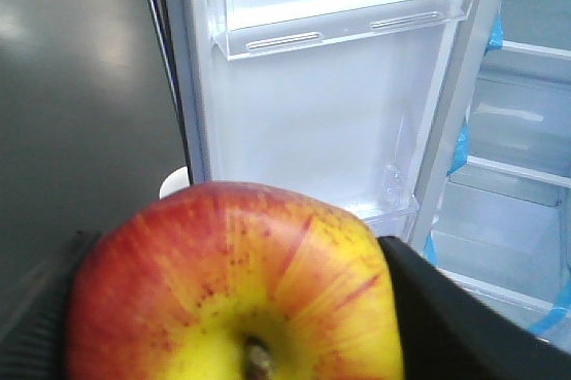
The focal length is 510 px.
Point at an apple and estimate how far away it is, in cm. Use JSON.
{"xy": [237, 294], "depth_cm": 9.0}
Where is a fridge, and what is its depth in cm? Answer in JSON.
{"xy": [327, 40], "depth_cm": 53.2}
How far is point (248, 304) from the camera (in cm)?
9.1
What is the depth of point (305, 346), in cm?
8.9
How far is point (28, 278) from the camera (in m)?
0.10
